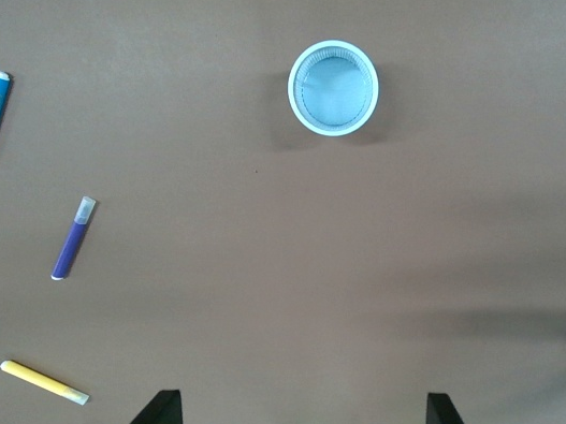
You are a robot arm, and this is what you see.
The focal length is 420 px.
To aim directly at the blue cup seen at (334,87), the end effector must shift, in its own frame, up.
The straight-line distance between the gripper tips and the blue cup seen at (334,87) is 42.3cm.
